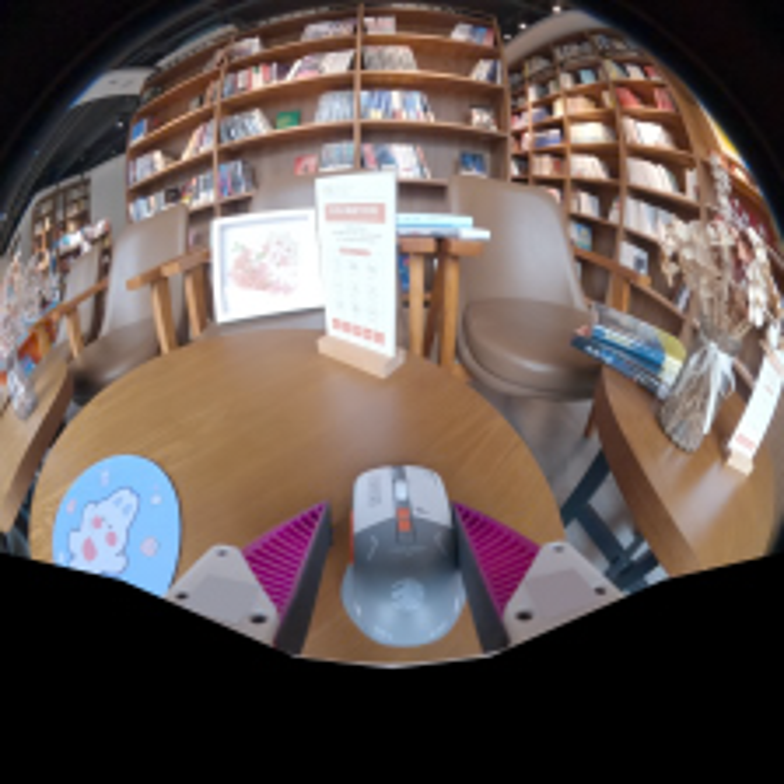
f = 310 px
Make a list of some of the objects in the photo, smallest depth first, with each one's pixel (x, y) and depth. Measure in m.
- white menu sign: [355, 211], 0.266 m
- stacked book: [642, 351], 0.345 m
- stacked book: [432, 225], 0.586 m
- white framed picture: [264, 264], 0.699 m
- brown leather chair: [523, 302], 0.861 m
- stacked book: [236, 180], 1.330 m
- stacked book: [404, 159], 1.336 m

